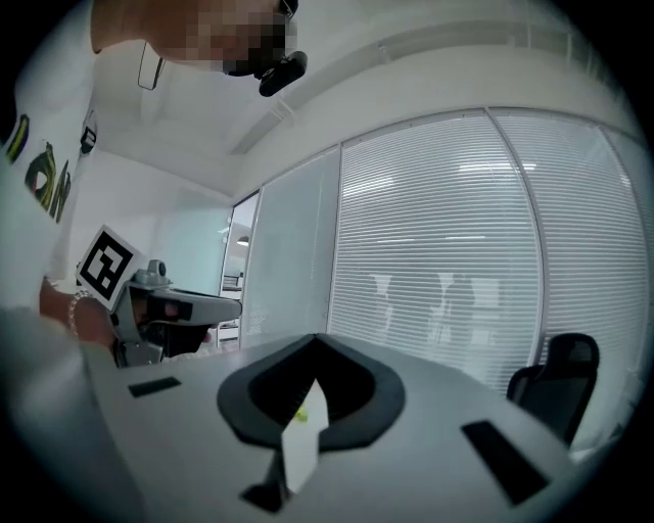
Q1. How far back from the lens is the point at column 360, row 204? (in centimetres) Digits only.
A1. 90.8

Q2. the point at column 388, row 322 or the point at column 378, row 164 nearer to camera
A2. point at column 388, row 322

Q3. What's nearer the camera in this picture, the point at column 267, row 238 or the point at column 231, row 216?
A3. point at column 267, row 238

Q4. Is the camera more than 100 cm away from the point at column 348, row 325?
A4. Nope

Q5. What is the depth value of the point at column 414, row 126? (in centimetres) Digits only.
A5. 74.0

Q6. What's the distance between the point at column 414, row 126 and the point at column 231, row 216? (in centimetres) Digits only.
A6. 254.1

